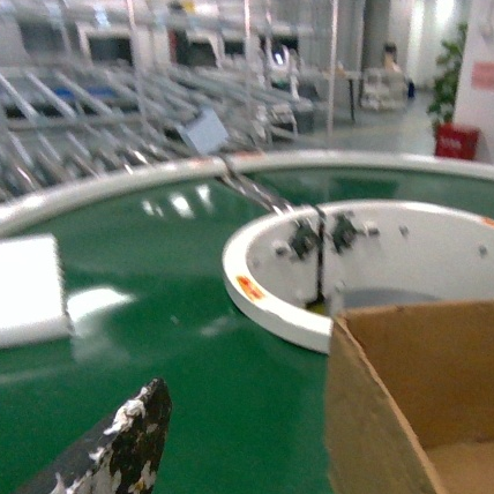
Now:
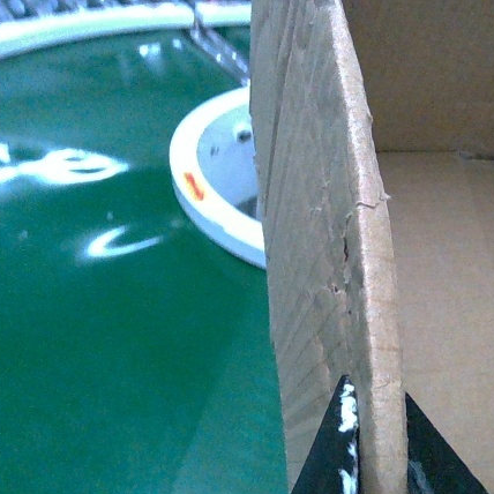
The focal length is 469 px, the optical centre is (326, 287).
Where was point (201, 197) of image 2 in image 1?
[258, 297]
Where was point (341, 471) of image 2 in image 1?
on the gripper
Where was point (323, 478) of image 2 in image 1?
on the gripper
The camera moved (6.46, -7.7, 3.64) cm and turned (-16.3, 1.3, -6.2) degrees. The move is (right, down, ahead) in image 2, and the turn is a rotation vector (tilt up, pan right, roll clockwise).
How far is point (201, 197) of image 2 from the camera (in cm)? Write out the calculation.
Match in image 1: (258, 297)
Lens distortion: small
Corrected for the turn = (258, 297) rotated by (16.3, -1.3, 6.2) degrees = (251, 152)
Disparity in x = 251 − 201 = 50 px
Pixels from centre = 251 − 326 = -75 px
Depth = (focal length × move right − pixels from centre × move ahead) / disparity = (469 × 6.46 − (-75) × 3.64) / 50 = (3029.74 − (-273)) / 50 = 3302.74 / 50 = 66.1 cm
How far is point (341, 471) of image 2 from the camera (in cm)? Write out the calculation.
Match in image 1: it moves with the camera, so can't triangulate
Estimated depth ≈ 6.8 cm
